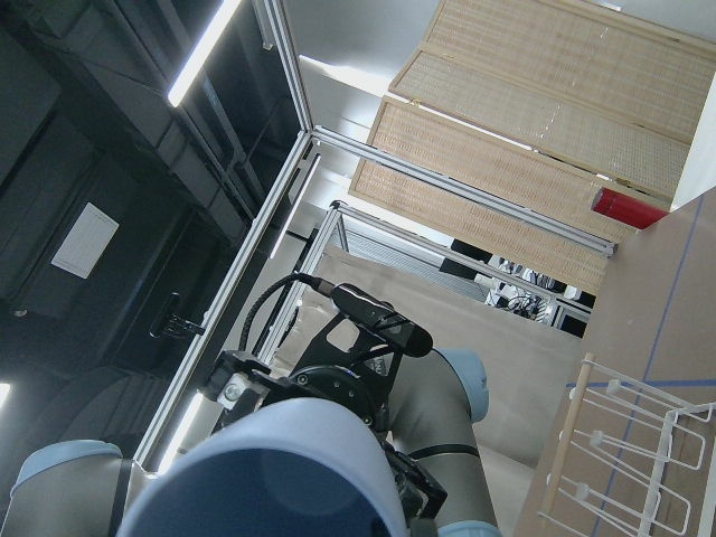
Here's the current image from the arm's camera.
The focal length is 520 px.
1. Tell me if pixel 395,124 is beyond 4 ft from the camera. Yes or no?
yes
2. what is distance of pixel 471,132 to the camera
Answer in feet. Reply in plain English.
Relative to the camera, pixel 471,132 sits at a depth of 6.4 ft.
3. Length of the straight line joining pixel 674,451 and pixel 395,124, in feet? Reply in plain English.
Measured in 3D, the distance from pixel 674,451 to pixel 395,124 is 4.9 ft.
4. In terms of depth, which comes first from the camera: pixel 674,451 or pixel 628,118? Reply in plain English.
Between pixel 674,451 and pixel 628,118, the lens is nearest to pixel 674,451.
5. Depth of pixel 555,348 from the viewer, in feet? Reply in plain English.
The camera sees pixel 555,348 at a depth of 6.2 ft.
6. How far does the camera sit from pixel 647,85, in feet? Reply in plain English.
Relative to the camera, pixel 647,85 sits at a depth of 6.6 ft.
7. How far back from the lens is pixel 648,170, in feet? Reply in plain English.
Pixel 648,170 has a depth from the camera of 6.2 ft.
